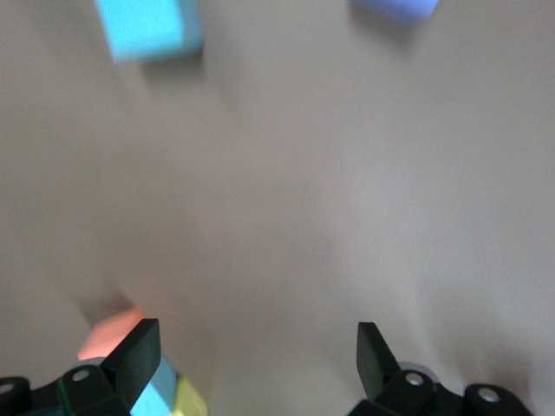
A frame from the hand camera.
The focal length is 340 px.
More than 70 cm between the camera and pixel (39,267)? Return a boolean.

false

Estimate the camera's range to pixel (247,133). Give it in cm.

34.5 cm, roughly.

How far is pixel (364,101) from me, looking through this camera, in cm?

Pixel (364,101) sits about 33.2 cm away.

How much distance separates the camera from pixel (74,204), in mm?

About 377 mm from the camera.

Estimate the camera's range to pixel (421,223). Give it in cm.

Approximately 38.5 cm.

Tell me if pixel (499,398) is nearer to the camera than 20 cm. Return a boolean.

true

